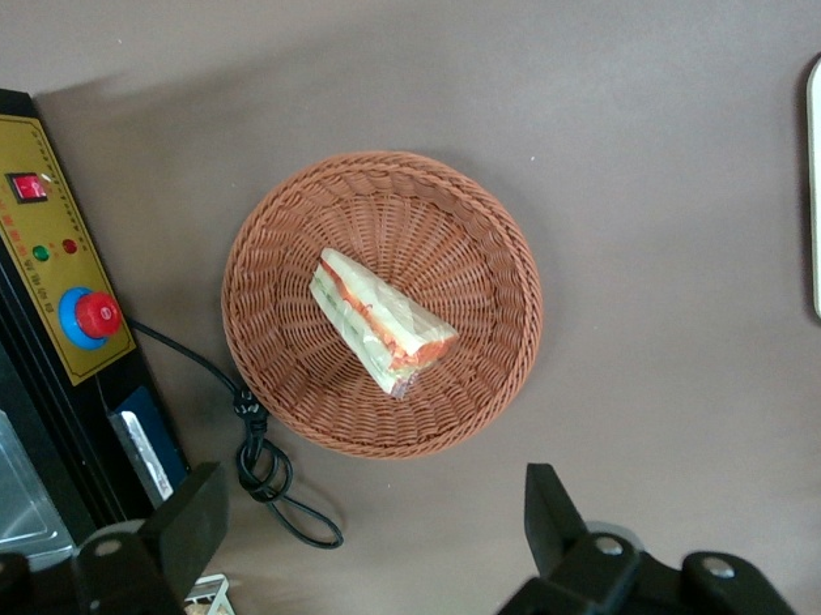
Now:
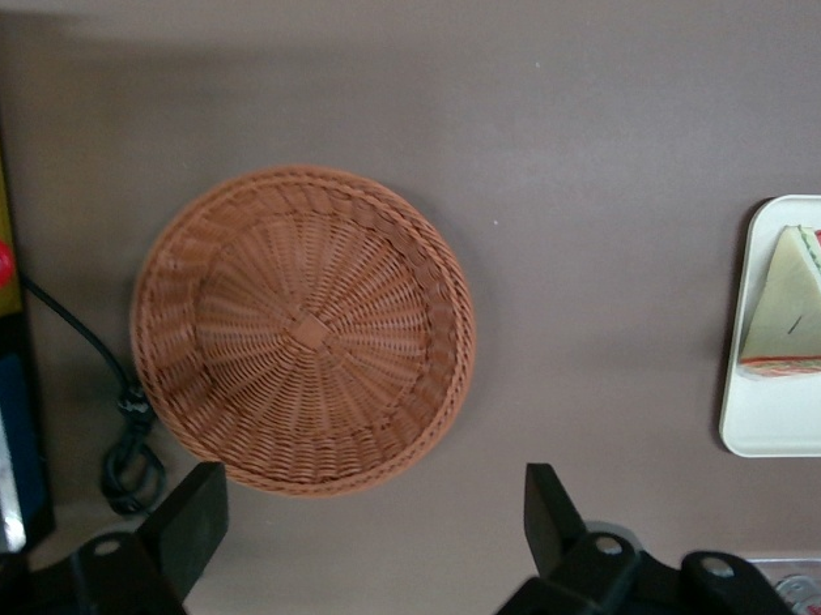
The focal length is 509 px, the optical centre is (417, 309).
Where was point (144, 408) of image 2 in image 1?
[256, 408]
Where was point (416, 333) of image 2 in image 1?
[481, 285]
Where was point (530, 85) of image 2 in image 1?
[535, 10]
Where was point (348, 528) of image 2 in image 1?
[461, 476]
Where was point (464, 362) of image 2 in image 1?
[533, 301]
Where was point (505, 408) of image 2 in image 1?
[584, 335]
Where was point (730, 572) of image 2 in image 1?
on the gripper
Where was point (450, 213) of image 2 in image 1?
[486, 161]
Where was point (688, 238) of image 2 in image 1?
[739, 119]
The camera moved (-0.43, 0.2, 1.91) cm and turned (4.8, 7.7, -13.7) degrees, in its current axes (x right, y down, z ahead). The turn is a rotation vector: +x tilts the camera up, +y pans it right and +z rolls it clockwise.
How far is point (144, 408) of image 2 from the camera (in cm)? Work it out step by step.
Same point in image 1: (256, 408)
Lens distortion: small
Corrected for the turn = (256, 408) rotated by (-4.8, -7.7, 13.7) degrees = (148, 407)
Disparity in x = 148 - 144 = 4 px, too small to triangulate
Depth by eye ≈ 46.6 cm
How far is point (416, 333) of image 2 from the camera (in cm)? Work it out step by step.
Same point in image 1: (481, 285)
Lens distortion: small
Corrected for the turn = (481, 285) rotated by (-4.8, -7.7, 13.7) degrees = (412, 335)
Disparity in x = 412 - 416 = -4 px, too small to triangulate
Depth by eye ≈ 47.8 cm
